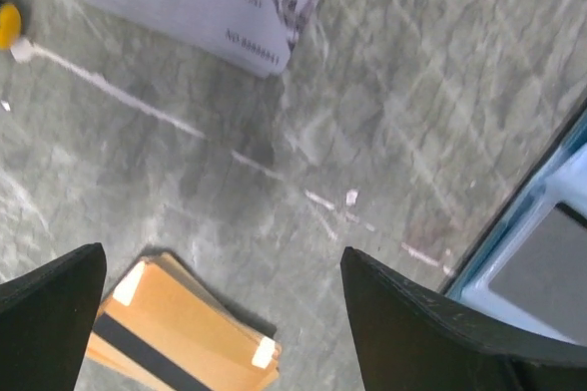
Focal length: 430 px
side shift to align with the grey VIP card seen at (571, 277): Right 17.2 centimeters
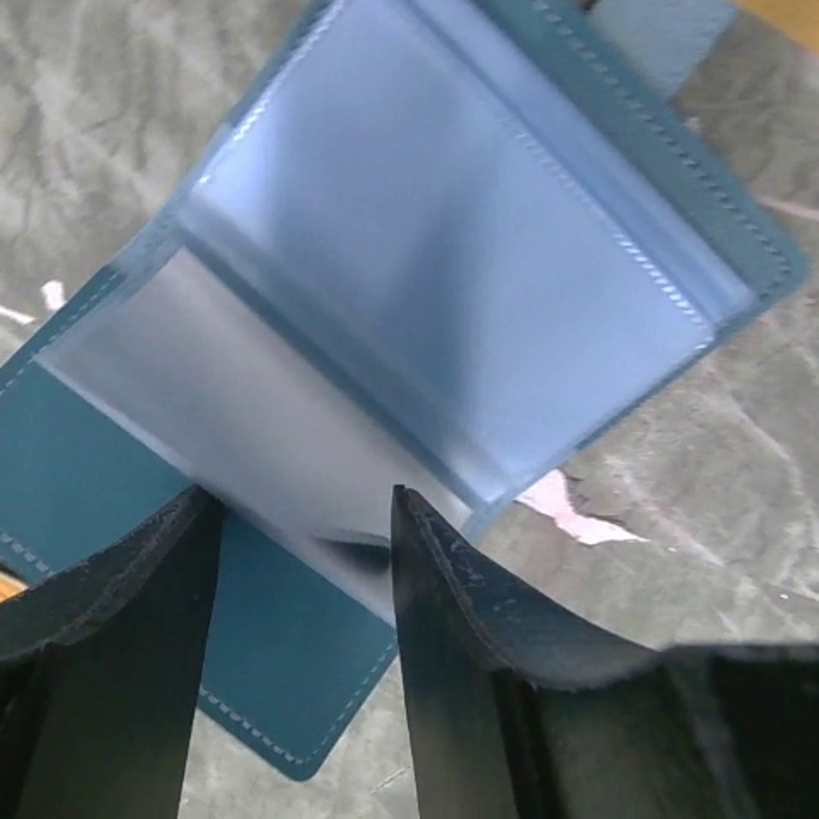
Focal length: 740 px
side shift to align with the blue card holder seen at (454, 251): Right 2.9 centimeters
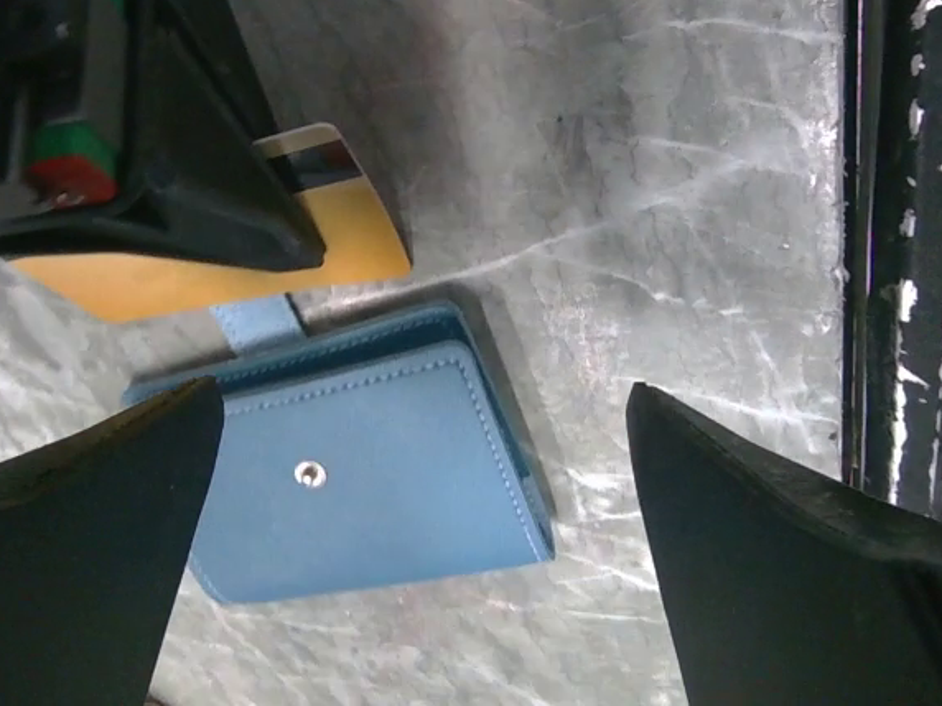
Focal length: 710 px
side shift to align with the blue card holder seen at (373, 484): Left 1.4 centimeters
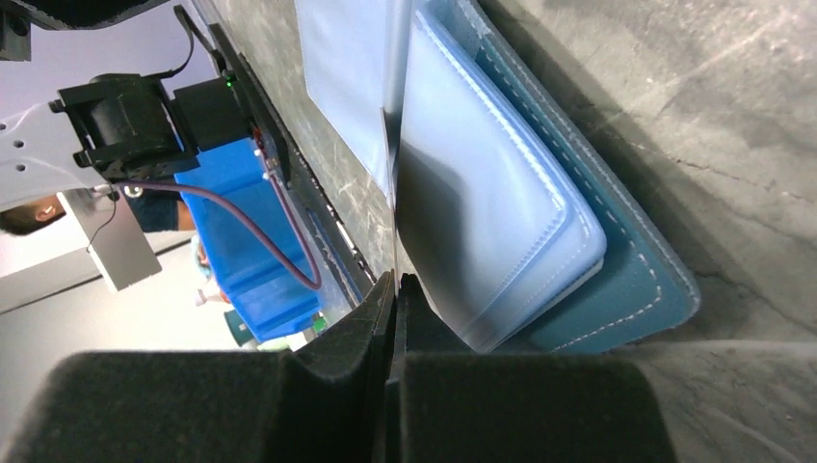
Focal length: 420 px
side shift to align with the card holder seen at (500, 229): Right 2.4 centimeters
